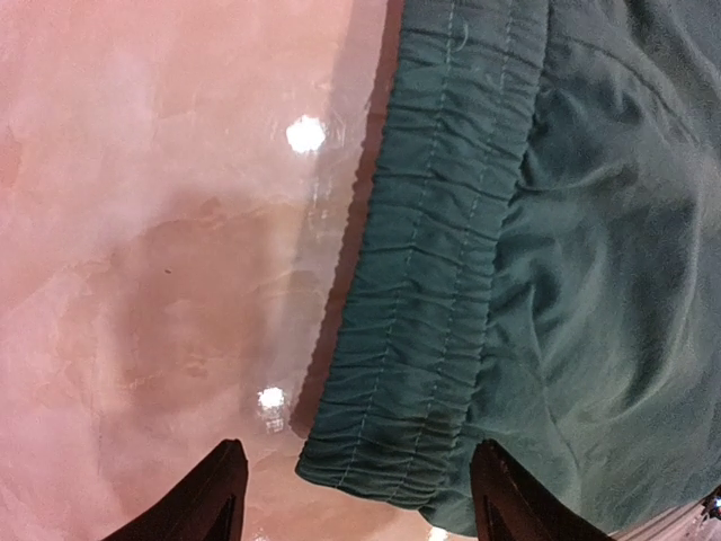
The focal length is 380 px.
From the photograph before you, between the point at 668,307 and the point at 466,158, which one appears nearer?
the point at 466,158

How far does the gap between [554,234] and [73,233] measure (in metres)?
0.161

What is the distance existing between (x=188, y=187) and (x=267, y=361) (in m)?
0.061

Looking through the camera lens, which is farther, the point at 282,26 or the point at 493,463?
the point at 282,26

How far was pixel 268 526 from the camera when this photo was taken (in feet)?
0.440

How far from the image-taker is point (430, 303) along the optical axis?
0.110 metres

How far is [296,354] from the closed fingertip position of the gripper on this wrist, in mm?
44

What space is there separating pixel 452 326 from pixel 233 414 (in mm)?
80

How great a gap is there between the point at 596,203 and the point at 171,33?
0.158 m

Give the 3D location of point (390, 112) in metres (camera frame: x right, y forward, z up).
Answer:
(0.009, 0.104, 0.044)

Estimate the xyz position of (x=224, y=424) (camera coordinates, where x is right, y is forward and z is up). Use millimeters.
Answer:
(-47, 122, -56)

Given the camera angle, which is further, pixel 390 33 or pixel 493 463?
pixel 390 33

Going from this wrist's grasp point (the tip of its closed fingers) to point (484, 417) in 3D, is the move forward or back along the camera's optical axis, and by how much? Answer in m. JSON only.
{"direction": "forward", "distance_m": 0.023}

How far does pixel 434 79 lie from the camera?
10.2 cm

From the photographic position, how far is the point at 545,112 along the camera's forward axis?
0.370 feet

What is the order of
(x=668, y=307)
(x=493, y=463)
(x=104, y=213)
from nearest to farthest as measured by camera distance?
(x=493, y=463), (x=104, y=213), (x=668, y=307)

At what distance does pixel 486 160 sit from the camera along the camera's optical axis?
107 millimetres

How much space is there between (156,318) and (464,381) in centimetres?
9.9

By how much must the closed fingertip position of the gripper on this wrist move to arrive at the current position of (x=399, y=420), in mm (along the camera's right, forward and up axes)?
(12, 17, 5)

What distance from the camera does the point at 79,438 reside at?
108mm

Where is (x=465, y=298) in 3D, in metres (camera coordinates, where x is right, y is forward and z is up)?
(0.032, 0.111, -0.010)

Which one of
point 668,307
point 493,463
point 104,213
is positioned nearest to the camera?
point 493,463

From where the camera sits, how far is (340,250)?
0.399 feet

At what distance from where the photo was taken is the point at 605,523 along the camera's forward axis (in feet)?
0.617

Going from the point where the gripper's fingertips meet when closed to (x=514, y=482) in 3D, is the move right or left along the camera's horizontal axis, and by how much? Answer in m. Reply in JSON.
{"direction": "right", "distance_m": 0.033}

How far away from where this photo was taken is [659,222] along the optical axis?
127 mm

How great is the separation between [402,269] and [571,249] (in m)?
0.067
